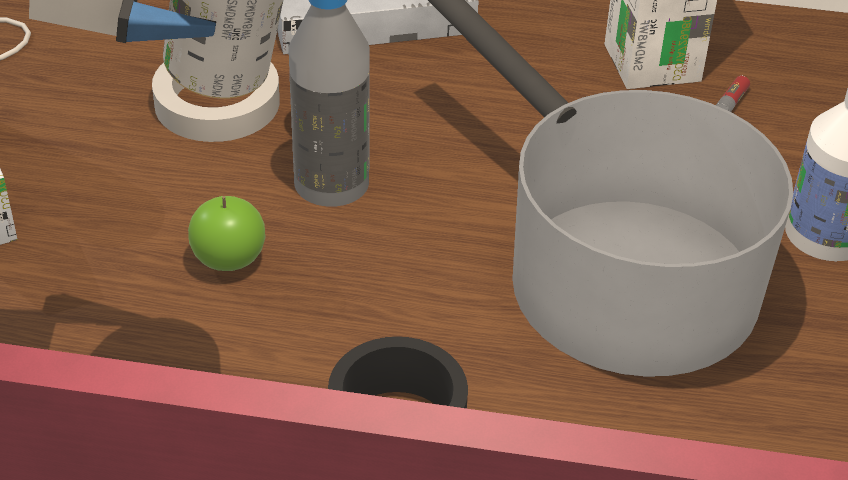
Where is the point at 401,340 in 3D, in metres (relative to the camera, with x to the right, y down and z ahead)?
(-0.016, 0.071, 1.044)

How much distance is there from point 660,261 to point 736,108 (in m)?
0.227

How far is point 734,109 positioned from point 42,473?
83.9 cm

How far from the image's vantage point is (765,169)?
3.684 ft

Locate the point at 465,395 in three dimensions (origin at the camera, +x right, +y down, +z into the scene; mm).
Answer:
(28, 106, 1008)

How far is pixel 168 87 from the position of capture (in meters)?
1.291

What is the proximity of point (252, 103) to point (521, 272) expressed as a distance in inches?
12.21

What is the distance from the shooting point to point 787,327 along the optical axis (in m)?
1.131

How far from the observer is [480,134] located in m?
1.293

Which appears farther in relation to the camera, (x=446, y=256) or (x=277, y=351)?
(x=446, y=256)

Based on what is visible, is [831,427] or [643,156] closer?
[831,427]

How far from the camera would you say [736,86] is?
4.367ft

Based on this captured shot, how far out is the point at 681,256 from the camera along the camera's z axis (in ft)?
3.871

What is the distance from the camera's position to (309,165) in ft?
3.917

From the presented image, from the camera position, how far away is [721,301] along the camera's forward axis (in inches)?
41.25

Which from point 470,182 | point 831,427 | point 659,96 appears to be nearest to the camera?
point 831,427

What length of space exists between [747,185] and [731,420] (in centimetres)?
19.7
